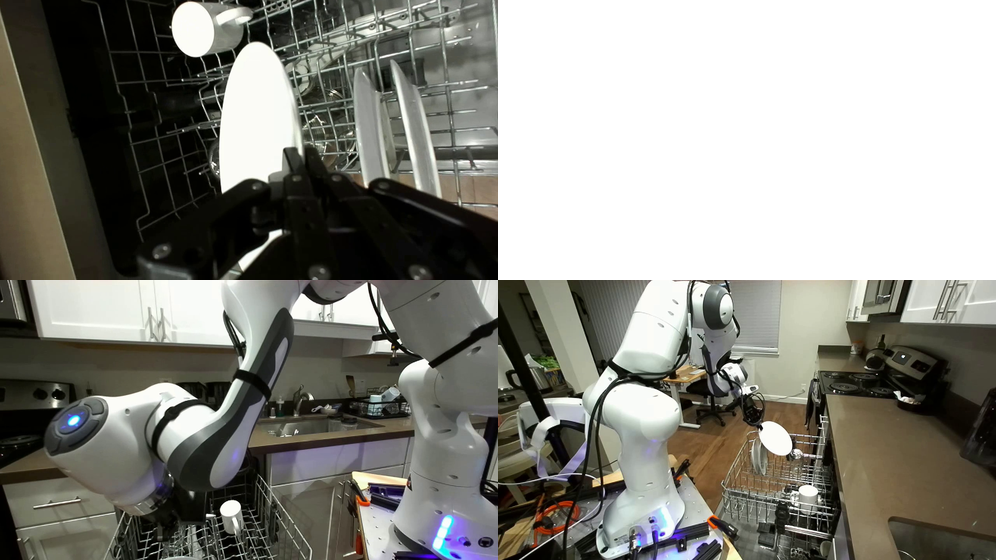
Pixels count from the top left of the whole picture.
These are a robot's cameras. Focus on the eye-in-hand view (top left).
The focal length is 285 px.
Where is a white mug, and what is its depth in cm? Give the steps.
Position in the image: (195, 29)
Edges: (171, 28), (243, 31)
Size in the image = √((243 - 171)² + (31 - 28)²) = 72 px
True size ≈ 12.2 cm
Distance from the camera = focal length · true size / size in the image = 285 · 12.2 / 72 = 48.3 cm
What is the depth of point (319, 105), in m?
0.454
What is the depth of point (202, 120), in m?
0.632
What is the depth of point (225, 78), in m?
0.562
